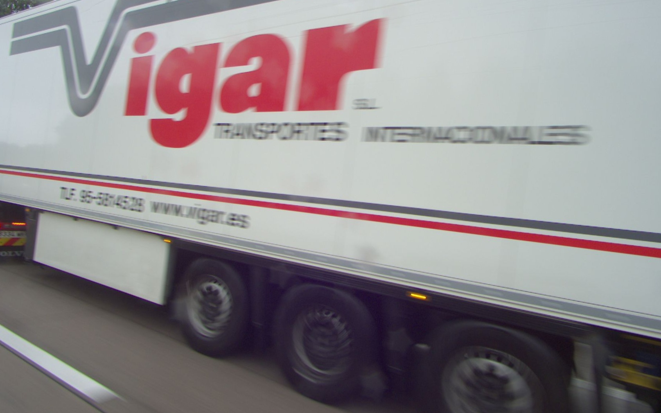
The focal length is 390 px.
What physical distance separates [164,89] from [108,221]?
1613 millimetres

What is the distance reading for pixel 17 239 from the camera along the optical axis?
5.85m

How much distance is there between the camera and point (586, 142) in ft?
7.69

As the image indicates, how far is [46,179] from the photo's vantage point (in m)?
5.40

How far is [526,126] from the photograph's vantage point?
2.50 metres

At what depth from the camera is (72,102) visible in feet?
16.8

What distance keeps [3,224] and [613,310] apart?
20.8 ft

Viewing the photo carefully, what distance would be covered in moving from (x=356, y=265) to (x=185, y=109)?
247 centimetres

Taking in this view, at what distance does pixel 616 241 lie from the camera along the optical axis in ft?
7.28

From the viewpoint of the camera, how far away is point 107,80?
15.3 feet

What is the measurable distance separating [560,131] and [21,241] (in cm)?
720

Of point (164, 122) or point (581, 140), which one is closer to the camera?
point (581, 140)

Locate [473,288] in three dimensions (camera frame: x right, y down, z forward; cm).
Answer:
(90, 50, 243)

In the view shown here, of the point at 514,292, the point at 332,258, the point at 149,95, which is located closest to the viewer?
the point at 514,292

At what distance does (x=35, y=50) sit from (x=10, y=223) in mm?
2580

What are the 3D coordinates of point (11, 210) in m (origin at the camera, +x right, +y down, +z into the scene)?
(-4.94, 0.06, 5.86)

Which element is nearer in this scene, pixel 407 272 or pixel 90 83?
pixel 407 272

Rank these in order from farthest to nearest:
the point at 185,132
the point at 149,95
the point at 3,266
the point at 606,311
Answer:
the point at 3,266 > the point at 149,95 > the point at 185,132 > the point at 606,311

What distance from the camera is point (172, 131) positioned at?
4104 mm

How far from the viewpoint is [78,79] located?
16.7 feet

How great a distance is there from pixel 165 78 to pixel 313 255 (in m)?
2.63

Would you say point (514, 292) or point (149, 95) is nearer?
point (514, 292)

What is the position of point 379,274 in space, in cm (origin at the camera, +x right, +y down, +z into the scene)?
(36, 48, 281)
